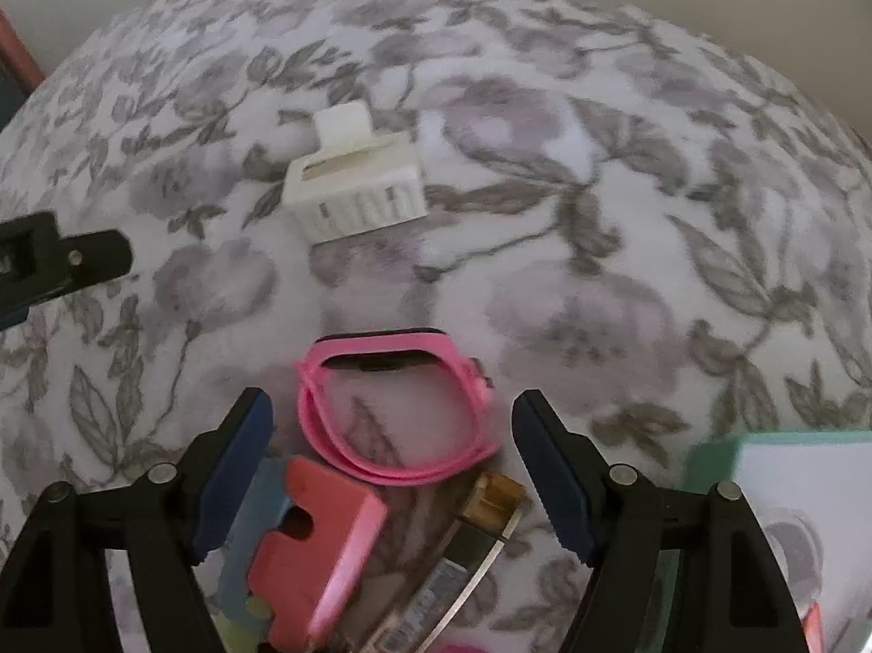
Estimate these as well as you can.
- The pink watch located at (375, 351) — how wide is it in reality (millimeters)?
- That'd be about 60 millimeters.
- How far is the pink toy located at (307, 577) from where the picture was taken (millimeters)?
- The depth is 95 millimeters.
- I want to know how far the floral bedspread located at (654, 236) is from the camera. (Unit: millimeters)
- Roughly 140 millimeters from the viewpoint.
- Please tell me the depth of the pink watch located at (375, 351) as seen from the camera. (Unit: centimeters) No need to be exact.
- About 12 centimeters from the camera.
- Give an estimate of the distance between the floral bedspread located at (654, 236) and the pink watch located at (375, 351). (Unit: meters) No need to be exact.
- About 0.12 meters apart.
